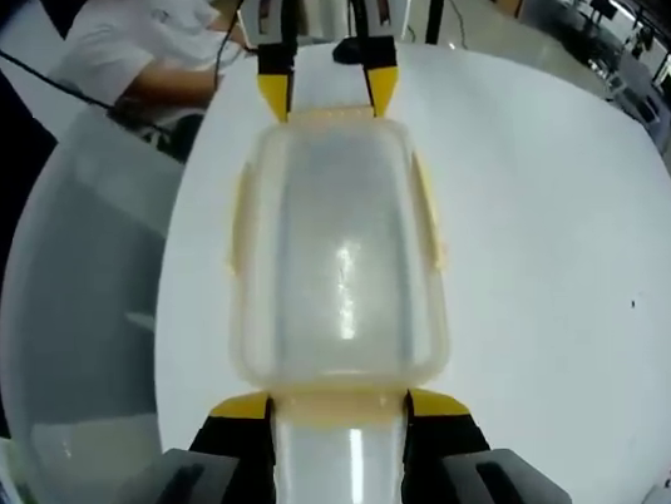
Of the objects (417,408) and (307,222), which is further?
(307,222)

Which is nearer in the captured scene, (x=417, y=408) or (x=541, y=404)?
(x=417, y=408)

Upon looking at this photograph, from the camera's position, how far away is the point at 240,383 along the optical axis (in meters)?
0.201

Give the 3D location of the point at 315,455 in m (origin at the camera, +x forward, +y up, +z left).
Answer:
(0.171, -0.167, 0.017)

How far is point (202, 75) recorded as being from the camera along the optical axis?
45.6cm

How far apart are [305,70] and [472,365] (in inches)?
17.33

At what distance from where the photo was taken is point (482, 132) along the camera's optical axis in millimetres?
276

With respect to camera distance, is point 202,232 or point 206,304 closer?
point 206,304

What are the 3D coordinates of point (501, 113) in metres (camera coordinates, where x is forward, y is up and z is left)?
(0.289, 0.203, -0.235)

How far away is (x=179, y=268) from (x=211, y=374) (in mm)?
113

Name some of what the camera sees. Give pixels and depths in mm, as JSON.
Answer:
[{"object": "container", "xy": [340, 258], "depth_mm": 183}]

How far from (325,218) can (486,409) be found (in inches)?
8.33

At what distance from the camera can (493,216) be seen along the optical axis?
0.235m

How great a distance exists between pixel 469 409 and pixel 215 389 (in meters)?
0.226

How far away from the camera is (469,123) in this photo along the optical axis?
0.281 metres

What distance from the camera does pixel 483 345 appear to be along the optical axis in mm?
194

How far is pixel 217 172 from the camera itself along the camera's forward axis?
28.2 cm

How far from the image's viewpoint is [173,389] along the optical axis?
0.201 meters
